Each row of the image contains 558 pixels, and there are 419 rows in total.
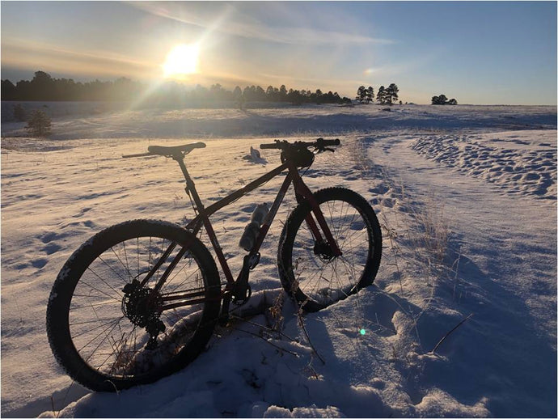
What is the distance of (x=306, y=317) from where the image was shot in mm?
2945

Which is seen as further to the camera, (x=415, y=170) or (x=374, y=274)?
(x=415, y=170)

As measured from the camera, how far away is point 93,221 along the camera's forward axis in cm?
543

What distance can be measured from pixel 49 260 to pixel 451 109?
224 feet

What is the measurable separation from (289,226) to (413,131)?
89.0 ft

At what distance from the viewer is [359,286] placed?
3.36 metres

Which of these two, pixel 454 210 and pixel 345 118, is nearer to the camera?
pixel 454 210

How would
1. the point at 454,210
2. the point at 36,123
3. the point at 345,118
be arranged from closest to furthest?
the point at 454,210, the point at 36,123, the point at 345,118

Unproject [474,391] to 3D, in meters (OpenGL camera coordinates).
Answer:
(1.38, -1.29, -2.22)

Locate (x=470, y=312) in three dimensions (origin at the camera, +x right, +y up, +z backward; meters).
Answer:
(1.86, -1.00, -3.06)

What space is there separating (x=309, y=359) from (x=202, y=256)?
115cm

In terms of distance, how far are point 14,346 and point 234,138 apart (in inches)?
962

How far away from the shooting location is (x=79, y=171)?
33.2 ft

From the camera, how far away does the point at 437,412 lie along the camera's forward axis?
6.75 ft

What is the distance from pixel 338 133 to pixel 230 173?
17.8 meters

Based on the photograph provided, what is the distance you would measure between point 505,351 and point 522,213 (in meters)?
4.48

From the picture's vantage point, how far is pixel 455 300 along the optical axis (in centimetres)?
324

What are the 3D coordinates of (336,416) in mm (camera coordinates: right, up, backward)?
(368, -1316, -2002)

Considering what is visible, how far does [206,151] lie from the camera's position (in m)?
15.2

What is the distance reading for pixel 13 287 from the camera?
3.56 m

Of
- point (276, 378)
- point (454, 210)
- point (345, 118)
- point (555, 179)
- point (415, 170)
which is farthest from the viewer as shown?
point (345, 118)

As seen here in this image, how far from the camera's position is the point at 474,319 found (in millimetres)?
2947
